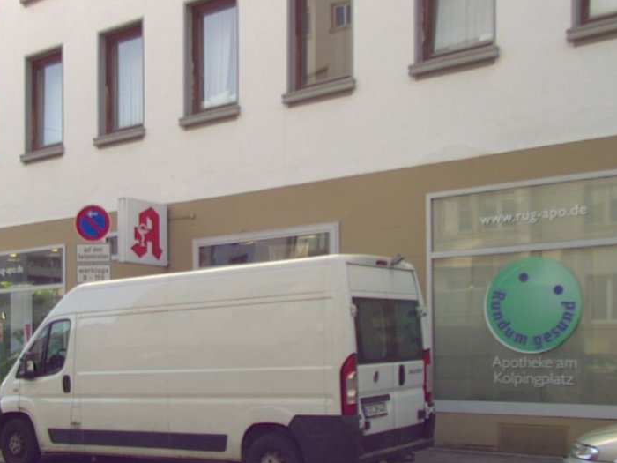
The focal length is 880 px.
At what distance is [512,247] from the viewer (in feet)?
40.2

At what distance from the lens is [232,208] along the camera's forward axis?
14704mm

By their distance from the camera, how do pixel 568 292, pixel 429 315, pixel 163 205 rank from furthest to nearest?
pixel 163 205, pixel 568 292, pixel 429 315

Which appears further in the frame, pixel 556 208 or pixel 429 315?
pixel 556 208

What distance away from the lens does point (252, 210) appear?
14.4 metres

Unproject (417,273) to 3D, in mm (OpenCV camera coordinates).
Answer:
(1200, 482, 10420)

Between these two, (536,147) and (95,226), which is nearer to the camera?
(536,147)

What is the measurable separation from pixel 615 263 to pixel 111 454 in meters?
6.59

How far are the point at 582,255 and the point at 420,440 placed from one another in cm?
342

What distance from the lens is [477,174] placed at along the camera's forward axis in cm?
1259

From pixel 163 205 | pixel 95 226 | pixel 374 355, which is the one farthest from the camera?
pixel 163 205

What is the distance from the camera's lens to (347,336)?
8.80 m

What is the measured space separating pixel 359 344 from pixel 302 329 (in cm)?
61

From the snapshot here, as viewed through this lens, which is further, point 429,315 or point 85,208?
point 85,208

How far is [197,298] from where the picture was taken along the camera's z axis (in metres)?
9.79

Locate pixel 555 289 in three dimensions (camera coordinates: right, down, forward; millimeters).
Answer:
(3069, 757, 11918)

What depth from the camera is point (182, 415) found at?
31.7 ft

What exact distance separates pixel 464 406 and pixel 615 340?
205cm

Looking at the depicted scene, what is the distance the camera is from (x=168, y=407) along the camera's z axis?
9.77 meters

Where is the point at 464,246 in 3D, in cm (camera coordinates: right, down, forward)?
(207, 23, 1264)

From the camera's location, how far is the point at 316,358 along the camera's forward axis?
8.91m

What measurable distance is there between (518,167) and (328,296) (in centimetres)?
442

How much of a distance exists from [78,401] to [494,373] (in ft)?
18.3
